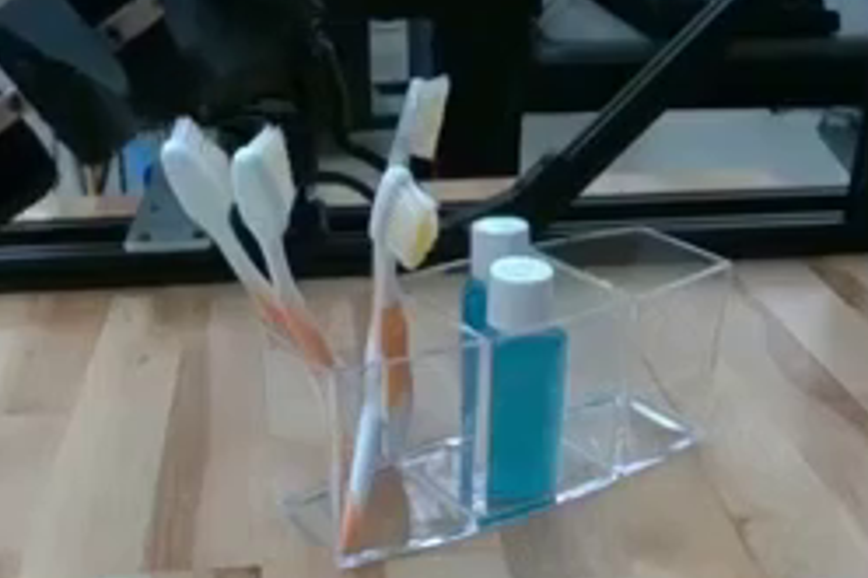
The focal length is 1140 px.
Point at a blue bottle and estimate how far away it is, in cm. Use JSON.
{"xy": [519, 383], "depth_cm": 40.3}
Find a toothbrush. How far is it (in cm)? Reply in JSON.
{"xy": [264, 159], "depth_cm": 31.1}
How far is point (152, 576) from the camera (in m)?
0.401
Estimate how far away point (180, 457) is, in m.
0.473
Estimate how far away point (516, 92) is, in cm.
93.9
